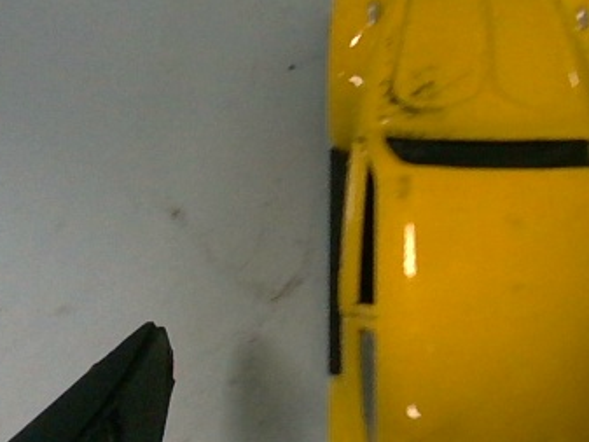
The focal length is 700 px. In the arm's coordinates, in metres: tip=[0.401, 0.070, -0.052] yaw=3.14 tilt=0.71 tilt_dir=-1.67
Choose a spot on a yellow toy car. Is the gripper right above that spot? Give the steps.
Yellow toy car: pixel (479, 289)
Going straight down, the gripper lands at: (420, 328)
Error right in the picture ≈ 0.004 m
Error up in the picture ≈ 0.006 m
Picture right, in the arm's axes = (cos(yaw), sin(yaw)) = (cos(3.14), sin(3.14)) = (-1.000, 0.002)
Picture up, in the arm's axes = (-sin(yaw), cos(yaw)) = (-0.002, -1.000)
Move = error right × picture right + error up × picture up = 0.004 × (-1.000, 0.002) + 0.006 × (-0.002, -1.000) = (-0.004, -0.006) m
Goal = tip + move = (0.401, 0.070) + (-0.004, -0.006) = (0.397, 0.064) m
Length of the move = √((-0.004)² + (-0.006)²) = 0.007 m
Lined up (within 0.02 m)? 0.007 < 0.02, so yes
